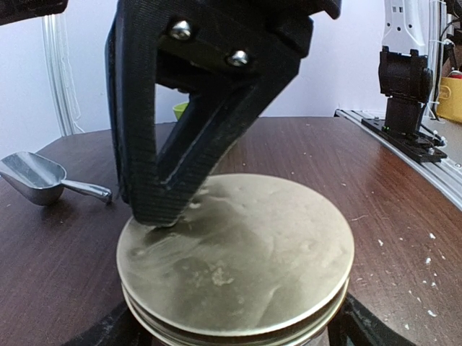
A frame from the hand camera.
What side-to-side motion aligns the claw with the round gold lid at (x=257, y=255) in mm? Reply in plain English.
Around 5 mm right.

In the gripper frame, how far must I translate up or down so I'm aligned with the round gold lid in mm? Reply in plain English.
The round gold lid is 36 mm up.

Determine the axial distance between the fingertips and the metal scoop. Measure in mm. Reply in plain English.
About 142 mm.

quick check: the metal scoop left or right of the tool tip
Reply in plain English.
I'm going with left.

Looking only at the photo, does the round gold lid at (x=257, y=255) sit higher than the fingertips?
Yes.

